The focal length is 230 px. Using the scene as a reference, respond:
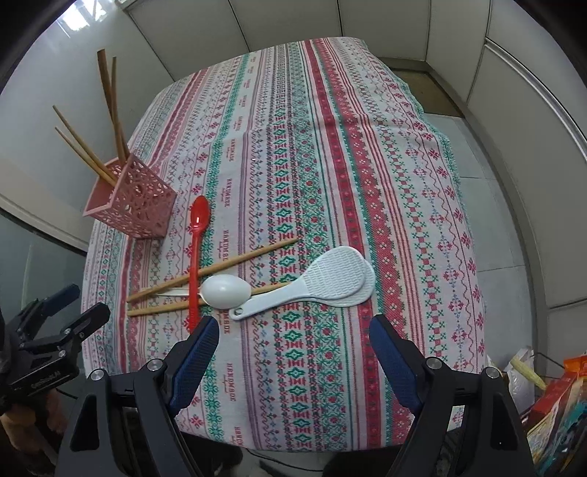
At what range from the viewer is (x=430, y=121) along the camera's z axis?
0.611 m

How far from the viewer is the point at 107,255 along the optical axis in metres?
0.284

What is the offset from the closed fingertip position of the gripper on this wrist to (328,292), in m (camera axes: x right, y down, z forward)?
(0.030, -0.005, 0.072)

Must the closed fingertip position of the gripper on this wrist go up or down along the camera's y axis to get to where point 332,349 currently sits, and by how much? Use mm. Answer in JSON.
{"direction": "down", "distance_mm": 47}

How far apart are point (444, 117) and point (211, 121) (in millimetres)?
835

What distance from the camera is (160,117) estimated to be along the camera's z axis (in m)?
0.386

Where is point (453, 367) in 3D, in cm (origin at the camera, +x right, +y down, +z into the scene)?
(15.4, 10.5, 16.0)

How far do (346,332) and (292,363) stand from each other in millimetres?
57

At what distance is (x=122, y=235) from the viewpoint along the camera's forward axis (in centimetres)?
28.7

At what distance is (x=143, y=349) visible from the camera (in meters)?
0.222

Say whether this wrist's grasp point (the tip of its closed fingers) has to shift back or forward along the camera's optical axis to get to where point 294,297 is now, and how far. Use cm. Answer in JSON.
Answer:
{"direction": "forward", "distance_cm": 7.8}

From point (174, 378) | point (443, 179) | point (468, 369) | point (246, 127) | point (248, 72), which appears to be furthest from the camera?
point (248, 72)

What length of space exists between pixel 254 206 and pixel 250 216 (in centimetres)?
1.4

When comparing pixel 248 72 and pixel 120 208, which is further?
pixel 248 72

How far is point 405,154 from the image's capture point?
0.230 metres

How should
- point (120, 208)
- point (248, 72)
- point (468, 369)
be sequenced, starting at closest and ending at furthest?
point (468, 369)
point (120, 208)
point (248, 72)

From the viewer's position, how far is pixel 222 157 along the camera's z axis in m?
0.282

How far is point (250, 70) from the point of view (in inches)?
14.52

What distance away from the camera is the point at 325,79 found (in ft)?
1.006

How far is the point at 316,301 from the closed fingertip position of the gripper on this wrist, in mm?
79

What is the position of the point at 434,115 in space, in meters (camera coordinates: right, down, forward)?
(0.542, -0.553, 0.617)

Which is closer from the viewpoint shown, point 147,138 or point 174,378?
point 174,378

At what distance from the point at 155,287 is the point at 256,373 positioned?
157 millimetres

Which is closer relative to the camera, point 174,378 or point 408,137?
point 174,378

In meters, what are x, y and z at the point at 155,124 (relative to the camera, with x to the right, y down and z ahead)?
(-0.325, -0.312, 0.383)

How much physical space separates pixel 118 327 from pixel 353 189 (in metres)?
0.360

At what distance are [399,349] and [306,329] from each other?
0.126 meters
